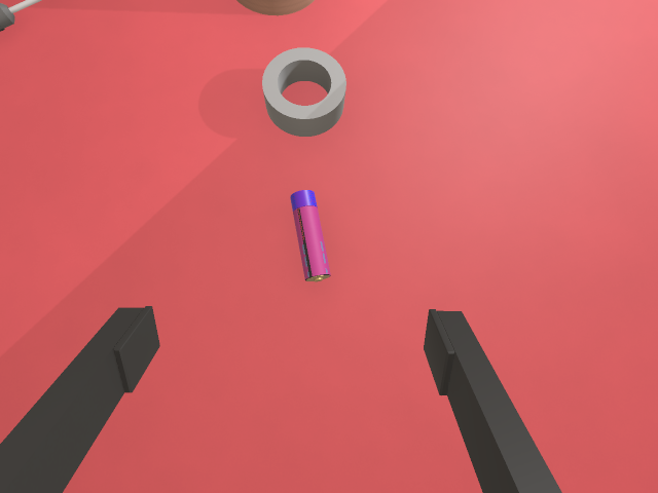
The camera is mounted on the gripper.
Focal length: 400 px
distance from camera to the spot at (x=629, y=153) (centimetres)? 25.3 centimetres.
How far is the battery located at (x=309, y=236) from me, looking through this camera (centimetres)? 21.5 centimetres.
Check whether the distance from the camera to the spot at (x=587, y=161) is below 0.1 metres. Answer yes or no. No.
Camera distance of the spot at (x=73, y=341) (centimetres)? 20.9 centimetres.
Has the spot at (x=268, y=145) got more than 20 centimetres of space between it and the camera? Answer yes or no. Yes.
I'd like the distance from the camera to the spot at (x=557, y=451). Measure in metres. 0.204 metres.
